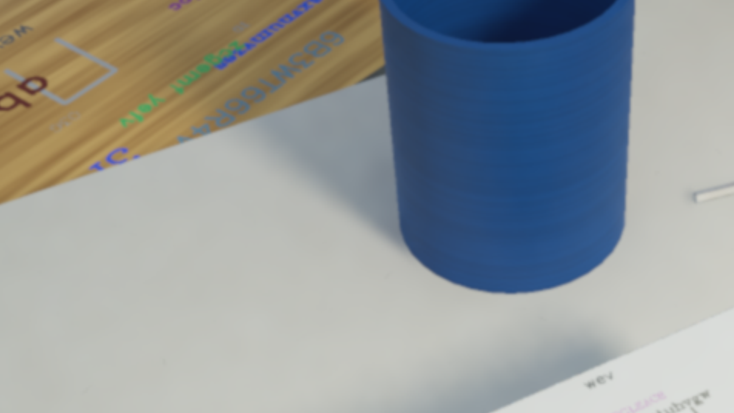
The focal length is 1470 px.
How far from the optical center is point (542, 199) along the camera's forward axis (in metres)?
0.447

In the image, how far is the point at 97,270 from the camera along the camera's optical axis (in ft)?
1.632

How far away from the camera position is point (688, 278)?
0.472 m

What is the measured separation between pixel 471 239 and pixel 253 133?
0.391 ft

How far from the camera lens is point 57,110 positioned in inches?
22.74

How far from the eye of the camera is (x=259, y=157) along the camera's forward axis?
21.07 inches

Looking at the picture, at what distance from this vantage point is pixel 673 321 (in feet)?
1.503

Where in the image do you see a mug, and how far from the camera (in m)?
(509,114), 0.424 m

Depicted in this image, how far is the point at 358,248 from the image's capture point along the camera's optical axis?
0.495 metres

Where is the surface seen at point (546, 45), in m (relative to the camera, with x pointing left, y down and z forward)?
(-0.050, -0.045, 0.409)

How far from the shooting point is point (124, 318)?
1.573 feet

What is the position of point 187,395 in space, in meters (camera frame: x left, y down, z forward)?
(0.055, 0.058, 0.452)
